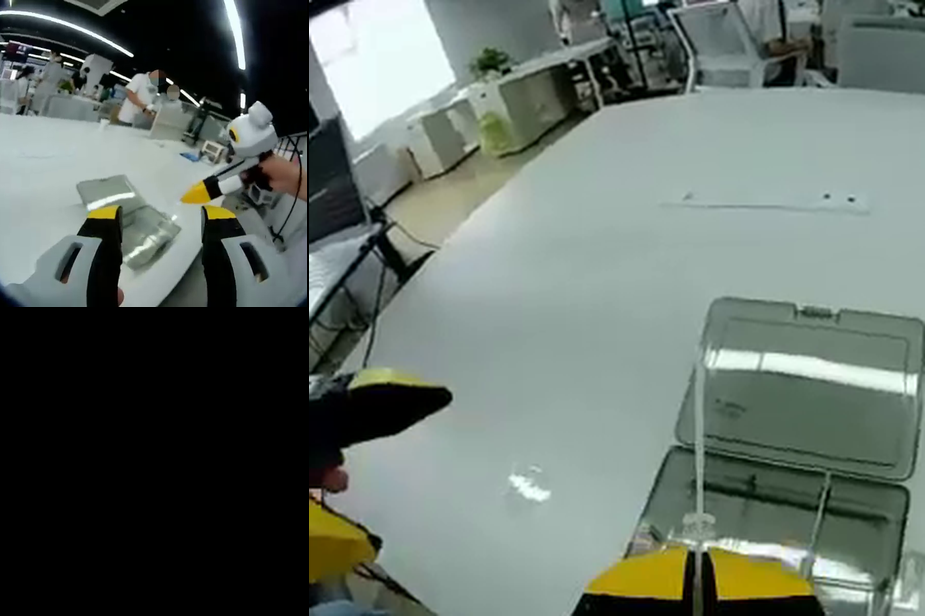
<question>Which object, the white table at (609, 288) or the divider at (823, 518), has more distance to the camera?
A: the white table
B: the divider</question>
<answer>A: the white table</answer>
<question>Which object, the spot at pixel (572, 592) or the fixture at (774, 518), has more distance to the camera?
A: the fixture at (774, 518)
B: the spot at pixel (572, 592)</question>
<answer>B: the spot at pixel (572, 592)</answer>
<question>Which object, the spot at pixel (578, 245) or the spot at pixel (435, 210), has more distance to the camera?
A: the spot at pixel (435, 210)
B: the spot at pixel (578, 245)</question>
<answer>A: the spot at pixel (435, 210)</answer>
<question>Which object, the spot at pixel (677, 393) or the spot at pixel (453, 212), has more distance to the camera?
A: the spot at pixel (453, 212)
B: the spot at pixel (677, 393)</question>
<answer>A: the spot at pixel (453, 212)</answer>
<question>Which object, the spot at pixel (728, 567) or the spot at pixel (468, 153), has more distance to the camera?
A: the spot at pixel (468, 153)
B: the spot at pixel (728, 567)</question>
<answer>A: the spot at pixel (468, 153)</answer>
